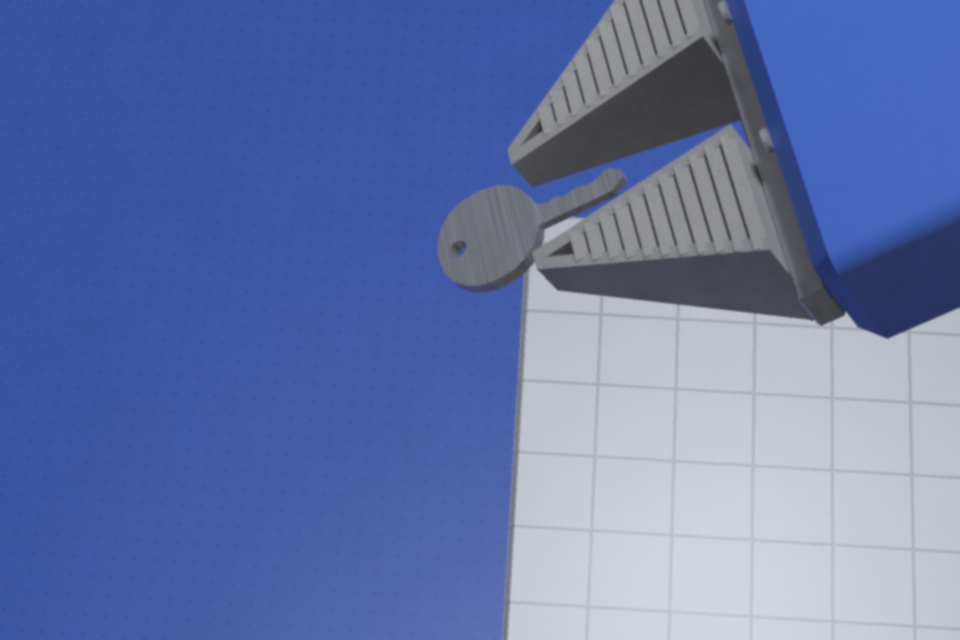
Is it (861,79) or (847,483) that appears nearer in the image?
(861,79)

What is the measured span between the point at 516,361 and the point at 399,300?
0.092 m

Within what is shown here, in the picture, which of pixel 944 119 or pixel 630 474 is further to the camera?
pixel 630 474

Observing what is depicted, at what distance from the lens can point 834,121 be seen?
0.446 m

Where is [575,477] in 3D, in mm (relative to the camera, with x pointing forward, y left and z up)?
(807, -33, -54)

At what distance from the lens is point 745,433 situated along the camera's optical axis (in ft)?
2.671

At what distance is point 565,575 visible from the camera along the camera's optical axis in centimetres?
79.1

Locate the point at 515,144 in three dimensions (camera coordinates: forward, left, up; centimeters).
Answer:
(49.6, -0.7, 3.7)

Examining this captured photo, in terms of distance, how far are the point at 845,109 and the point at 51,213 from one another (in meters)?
1.246

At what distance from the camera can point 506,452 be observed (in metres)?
1.559

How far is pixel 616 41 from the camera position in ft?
1.601

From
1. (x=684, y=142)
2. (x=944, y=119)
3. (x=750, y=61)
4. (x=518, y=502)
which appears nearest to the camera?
(x=944, y=119)

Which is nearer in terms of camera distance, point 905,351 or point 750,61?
point 750,61

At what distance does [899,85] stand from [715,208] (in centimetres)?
4.2

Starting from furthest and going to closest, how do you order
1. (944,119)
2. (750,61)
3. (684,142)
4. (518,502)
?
(684,142), (518,502), (750,61), (944,119)

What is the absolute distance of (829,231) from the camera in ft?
1.428

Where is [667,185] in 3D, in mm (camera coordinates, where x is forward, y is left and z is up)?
(464, -37, 26)

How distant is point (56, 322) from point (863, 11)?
3.944 feet

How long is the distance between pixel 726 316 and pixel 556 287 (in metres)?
0.356

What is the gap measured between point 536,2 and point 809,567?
975 mm

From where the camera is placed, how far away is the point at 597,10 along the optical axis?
1.711 meters

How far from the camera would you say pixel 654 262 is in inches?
18.13

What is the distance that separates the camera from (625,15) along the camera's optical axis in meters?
0.489
